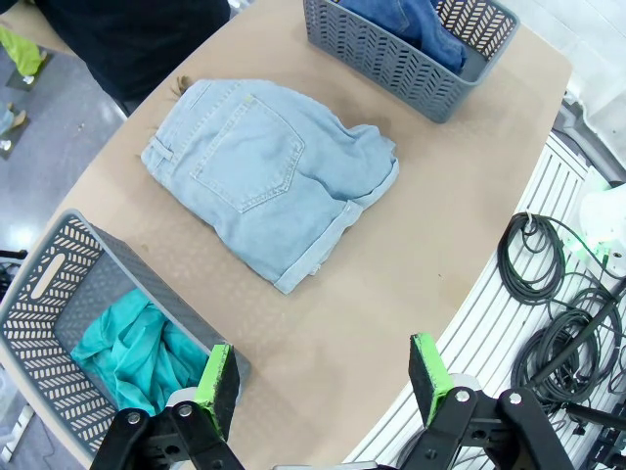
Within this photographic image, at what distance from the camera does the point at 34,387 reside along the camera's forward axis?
1.028ft

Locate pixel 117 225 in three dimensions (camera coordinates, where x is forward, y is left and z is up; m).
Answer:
(0.481, 0.295, 0.017)

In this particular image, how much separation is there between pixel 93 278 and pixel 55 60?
2.110 metres

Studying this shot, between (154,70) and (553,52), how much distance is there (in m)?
0.838

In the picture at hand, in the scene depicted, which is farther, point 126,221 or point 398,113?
point 398,113

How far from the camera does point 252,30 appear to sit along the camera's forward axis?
0.555 m

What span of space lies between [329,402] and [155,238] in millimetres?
334

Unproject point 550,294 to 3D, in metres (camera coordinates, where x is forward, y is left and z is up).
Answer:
(0.589, -0.477, -0.115)

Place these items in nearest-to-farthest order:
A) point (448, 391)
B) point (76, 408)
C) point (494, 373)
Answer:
point (448, 391)
point (76, 408)
point (494, 373)

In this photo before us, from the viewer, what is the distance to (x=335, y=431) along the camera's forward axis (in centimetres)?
42.6

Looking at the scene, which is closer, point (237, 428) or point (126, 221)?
point (237, 428)

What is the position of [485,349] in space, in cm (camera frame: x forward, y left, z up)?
(58.4, -32.5, -21.0)

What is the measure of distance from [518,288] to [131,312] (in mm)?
659

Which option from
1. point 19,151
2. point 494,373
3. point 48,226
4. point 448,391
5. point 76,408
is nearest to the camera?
point 448,391

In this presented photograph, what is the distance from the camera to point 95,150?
4.768ft

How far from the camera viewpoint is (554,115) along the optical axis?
528mm

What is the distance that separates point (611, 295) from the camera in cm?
57.9

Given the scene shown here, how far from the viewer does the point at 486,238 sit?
0.480 m

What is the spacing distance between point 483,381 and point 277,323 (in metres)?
0.416

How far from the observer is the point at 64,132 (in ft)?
4.864

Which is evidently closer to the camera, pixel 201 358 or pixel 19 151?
pixel 201 358

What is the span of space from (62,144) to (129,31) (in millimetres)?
1387

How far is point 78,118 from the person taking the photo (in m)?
1.497
